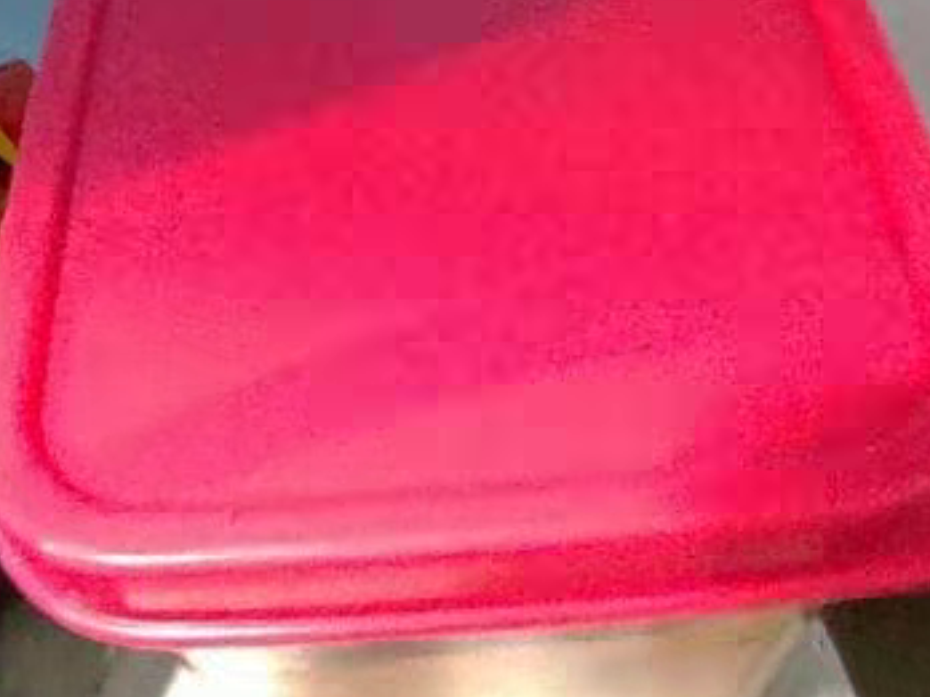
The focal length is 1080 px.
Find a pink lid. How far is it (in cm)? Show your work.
Pixel: (487, 260)
Opposite edges: (6, 223), (921, 130)
Apparent span = √((921 − 6)² + (223 − 130)²) = 920 px
Physical span ≈ 6.0 cm
Distance = focal length × physical span ÷ apparent span = 1080 × 6.0 ÷ 920 = 7.0 cm
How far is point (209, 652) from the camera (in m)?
0.067
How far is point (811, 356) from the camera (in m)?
0.061
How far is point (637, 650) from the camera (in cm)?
8.2
